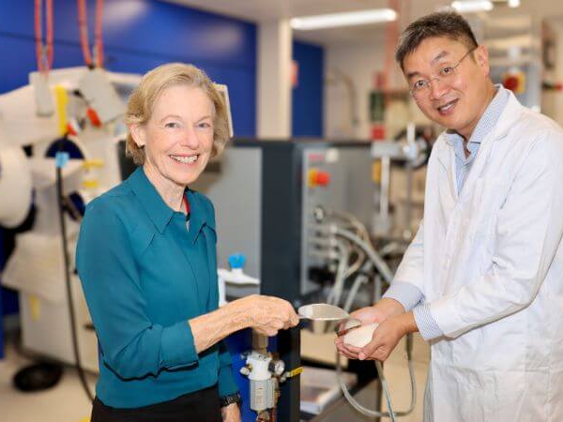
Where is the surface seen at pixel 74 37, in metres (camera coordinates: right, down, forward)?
(-1.57, -1.32, 4.54)

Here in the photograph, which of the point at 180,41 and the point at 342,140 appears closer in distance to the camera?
the point at 342,140

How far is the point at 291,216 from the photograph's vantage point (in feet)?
6.61

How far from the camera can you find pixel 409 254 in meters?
1.51

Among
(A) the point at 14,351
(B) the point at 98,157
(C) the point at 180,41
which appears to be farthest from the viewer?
(C) the point at 180,41

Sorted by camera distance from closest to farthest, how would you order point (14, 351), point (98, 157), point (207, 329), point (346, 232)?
1. point (207, 329)
2. point (346, 232)
3. point (98, 157)
4. point (14, 351)

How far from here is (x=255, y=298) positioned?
3.70 ft

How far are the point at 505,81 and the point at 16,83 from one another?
123 inches

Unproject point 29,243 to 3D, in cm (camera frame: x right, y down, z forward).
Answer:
(-145, 19, 344)

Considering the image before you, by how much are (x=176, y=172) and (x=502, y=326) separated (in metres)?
0.75

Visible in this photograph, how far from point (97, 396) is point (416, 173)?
2.40 meters

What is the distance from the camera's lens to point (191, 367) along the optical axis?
46.2 inches

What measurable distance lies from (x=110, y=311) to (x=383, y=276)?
1501mm

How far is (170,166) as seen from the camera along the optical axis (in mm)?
1142

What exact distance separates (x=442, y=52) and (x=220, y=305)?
0.80 metres

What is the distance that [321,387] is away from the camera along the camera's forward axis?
1936 mm

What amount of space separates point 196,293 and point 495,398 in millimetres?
668

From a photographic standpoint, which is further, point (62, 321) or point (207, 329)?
point (62, 321)

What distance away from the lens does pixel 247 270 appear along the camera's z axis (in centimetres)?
183

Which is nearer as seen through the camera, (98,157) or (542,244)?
(542,244)

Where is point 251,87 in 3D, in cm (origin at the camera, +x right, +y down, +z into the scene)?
(-33, -135, 648)

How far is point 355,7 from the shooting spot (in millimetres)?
5828

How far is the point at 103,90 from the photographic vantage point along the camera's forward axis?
2678 mm
